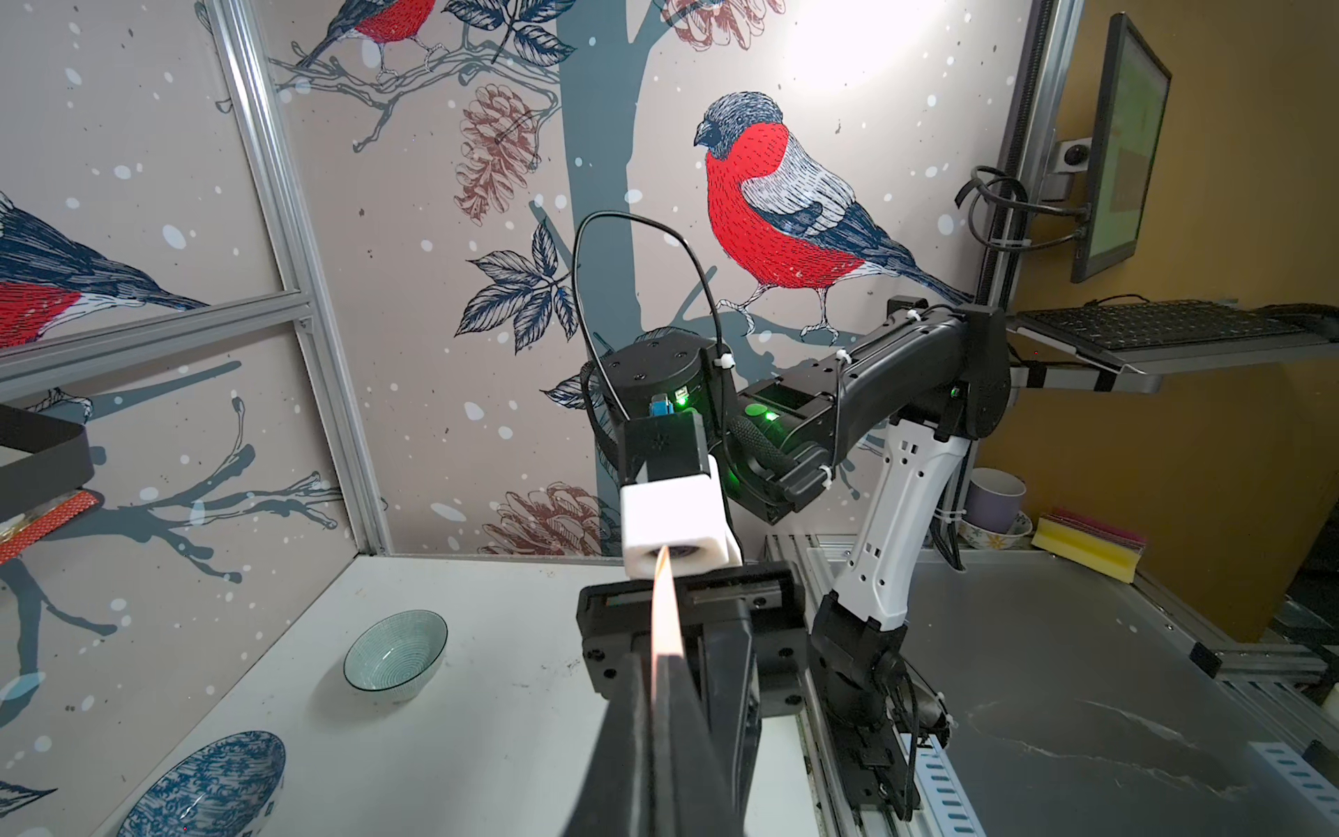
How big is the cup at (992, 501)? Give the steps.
Real span ≈ 10.3 cm
Opposite edges: (983, 528), (1002, 472)
Span in pixels = sqrt((1002 - 983)^2 + (528 - 472)^2) = 59 px
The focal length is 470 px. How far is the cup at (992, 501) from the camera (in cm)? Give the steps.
Distance = focal length * real span / span in pixels = 470 * 10.3 / 59 = 82.1 cm
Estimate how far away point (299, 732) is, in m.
0.542
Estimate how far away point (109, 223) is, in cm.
49.9
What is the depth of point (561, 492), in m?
0.843
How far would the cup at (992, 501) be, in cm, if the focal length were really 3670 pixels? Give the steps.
Distance = focal length * real span / span in pixels = 3670 * 10.3 / 59 = 640.7 cm
